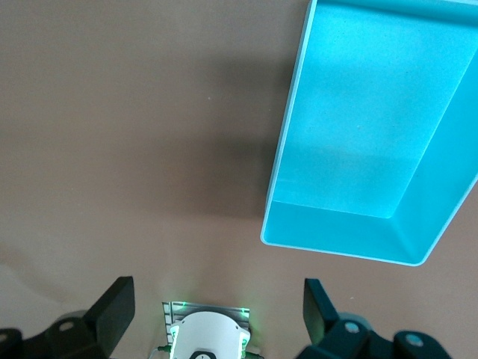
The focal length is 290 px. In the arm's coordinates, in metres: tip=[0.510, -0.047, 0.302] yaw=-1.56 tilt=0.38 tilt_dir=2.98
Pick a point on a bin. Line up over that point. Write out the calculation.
Bin: pixel (336, 232)
Spot straight below the gripper: (244, 124)
Gap right in the picture ≈ 0.144 m
Gap up in the picture ≈ -0.154 m
Picture right, in the arm's axes = (cos(yaw), sin(yaw)) = (cos(-1.56), sin(-1.56)) = (0.011, -1.000)
Picture up, in the arm's axes = (-sin(yaw), cos(yaw)) = (1.000, 0.011)
Move = gap right × picture right + gap up × picture up = 0.144 × (0.011, -1.000) + (-0.154) × (1.000, 0.011) = (-0.152, -0.146) m
Target = tip + move = (0.510, -0.047) + (-0.152, -0.146) = (0.358, -0.193) m
Distance to move = √((-0.152)² + (-0.146)²) = 0.211 m
Lined up before moving (within 0.02 m)? 0.211 ≥ 0.02, so no
